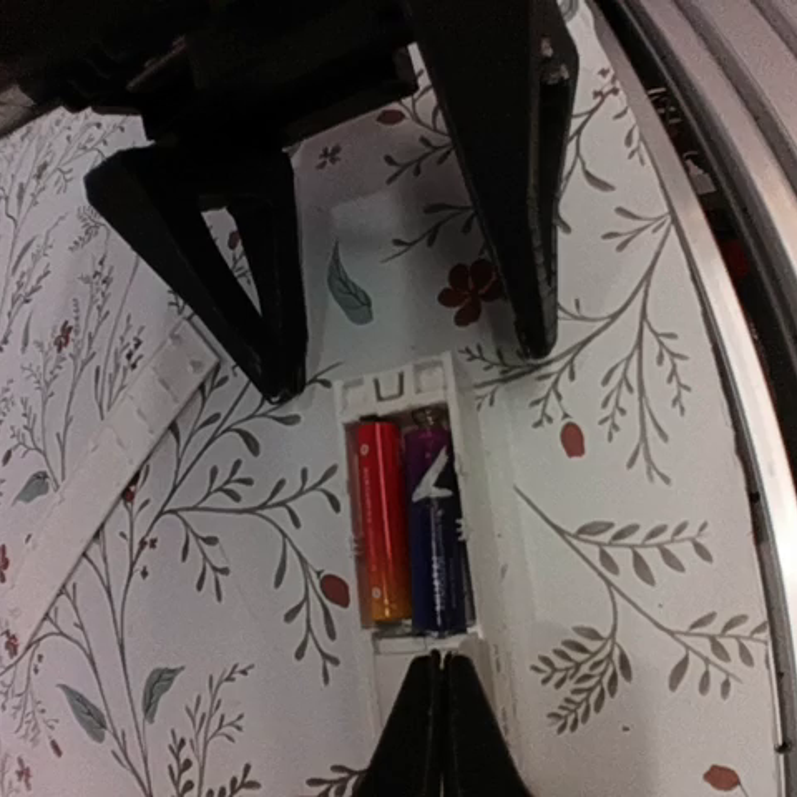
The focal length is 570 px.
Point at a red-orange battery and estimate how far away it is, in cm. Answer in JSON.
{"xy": [381, 469], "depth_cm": 11.7}
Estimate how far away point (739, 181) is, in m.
0.14
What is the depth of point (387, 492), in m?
0.12
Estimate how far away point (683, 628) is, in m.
0.11
